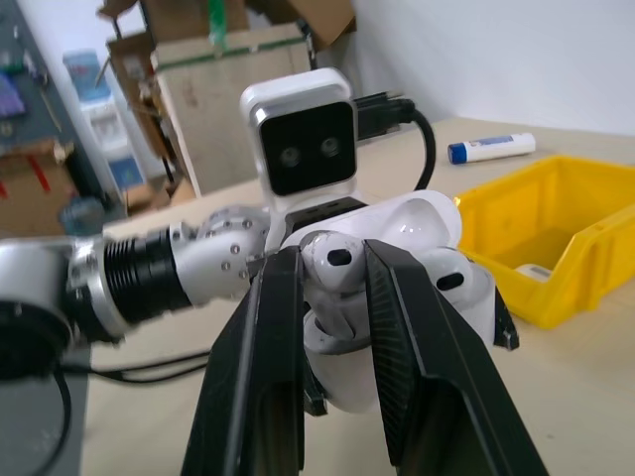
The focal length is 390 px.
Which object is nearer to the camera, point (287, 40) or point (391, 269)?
point (391, 269)

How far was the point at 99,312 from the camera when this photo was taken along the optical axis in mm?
230

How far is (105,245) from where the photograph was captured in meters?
0.24

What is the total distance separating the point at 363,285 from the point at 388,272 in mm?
25

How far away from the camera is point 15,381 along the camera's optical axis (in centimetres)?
22.6

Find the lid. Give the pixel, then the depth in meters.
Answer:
(457,154), 0.648 meters

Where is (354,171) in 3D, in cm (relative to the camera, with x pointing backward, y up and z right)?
(-18.3, 3.1, 2.0)

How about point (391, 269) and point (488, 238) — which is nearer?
point (391, 269)

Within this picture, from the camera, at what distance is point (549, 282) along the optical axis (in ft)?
0.90

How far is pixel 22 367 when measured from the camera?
22.1cm

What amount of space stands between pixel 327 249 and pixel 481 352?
0.05 metres

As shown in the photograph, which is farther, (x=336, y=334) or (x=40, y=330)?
(x=40, y=330)

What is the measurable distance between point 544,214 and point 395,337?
41.2 cm

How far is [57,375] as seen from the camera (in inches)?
9.76

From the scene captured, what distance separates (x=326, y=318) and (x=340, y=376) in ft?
0.05

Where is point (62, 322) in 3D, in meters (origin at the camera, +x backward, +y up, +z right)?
(-0.221, -0.049, -0.142)

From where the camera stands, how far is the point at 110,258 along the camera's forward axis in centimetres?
23.6

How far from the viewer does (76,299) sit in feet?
0.75

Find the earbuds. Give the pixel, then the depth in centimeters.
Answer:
[333,260], 9.8 centimeters
